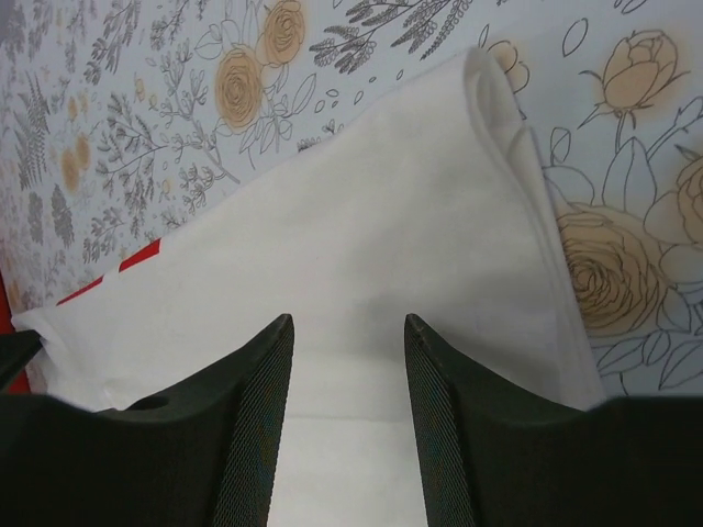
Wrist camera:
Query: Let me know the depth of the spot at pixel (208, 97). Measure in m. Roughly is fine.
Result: 0.23 meters
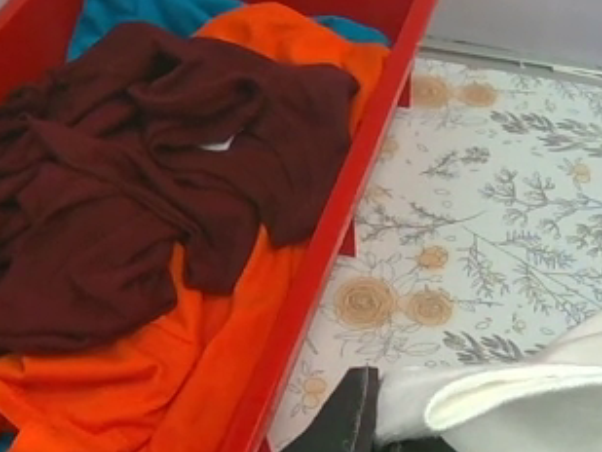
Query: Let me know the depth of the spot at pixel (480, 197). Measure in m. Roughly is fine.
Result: 0.52 meters
